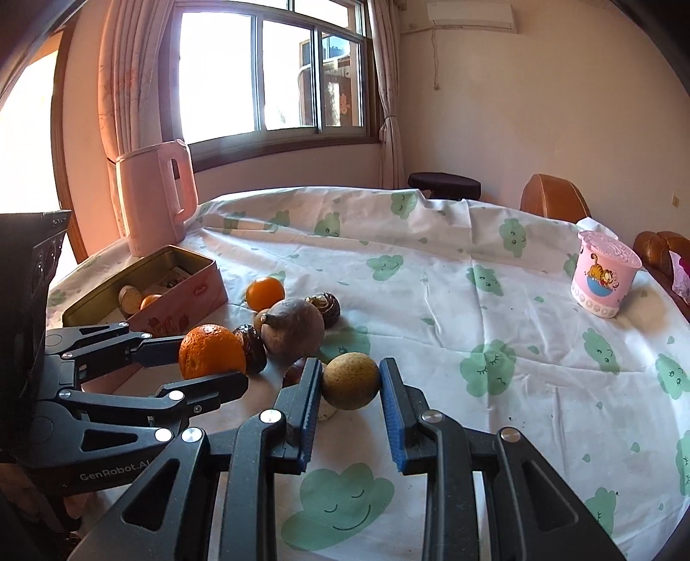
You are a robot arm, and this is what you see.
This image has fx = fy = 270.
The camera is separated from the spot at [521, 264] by 31.0 cm.
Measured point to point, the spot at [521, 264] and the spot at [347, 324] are 26.3 cm apart.
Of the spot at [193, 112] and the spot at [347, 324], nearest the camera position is the spot at [347, 324].
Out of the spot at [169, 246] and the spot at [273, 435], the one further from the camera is the spot at [169, 246].
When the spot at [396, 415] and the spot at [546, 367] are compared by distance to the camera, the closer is the spot at [396, 415].
